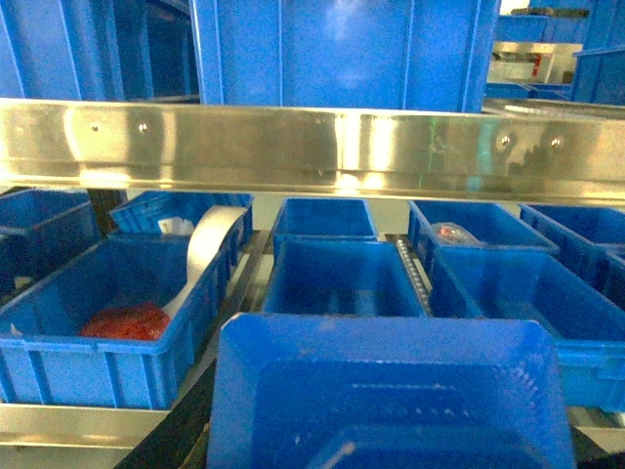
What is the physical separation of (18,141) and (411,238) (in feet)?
4.237

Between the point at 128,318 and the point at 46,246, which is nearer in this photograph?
the point at 128,318

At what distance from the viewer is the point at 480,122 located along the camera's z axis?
17.24 inches

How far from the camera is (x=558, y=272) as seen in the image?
1.039 meters

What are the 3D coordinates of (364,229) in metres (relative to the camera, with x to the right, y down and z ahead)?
(0.151, -0.054, 1.373)

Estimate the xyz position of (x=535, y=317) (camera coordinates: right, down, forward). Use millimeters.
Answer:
(580, 196, 1063)

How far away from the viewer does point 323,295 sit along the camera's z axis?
45.33 inches

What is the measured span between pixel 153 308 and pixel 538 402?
107.4 cm

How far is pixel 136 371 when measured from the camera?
0.679 m

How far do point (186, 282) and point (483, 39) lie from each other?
97.0cm

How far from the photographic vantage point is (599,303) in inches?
34.67

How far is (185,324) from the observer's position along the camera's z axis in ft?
2.555

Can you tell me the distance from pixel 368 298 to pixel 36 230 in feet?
3.171

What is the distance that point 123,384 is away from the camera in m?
0.696

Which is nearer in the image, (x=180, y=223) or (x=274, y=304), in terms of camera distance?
(x=274, y=304)

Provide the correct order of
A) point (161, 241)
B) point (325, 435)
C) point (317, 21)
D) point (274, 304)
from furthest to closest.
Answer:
point (161, 241) → point (274, 304) → point (317, 21) → point (325, 435)

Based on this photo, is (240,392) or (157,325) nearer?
(240,392)

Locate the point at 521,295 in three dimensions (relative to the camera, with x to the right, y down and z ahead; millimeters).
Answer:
(588, 149, 1151)

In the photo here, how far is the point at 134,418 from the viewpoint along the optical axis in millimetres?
715

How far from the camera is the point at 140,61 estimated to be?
1.748ft

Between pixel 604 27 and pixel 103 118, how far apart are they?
1385mm

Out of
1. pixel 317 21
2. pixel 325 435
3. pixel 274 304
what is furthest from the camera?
pixel 274 304
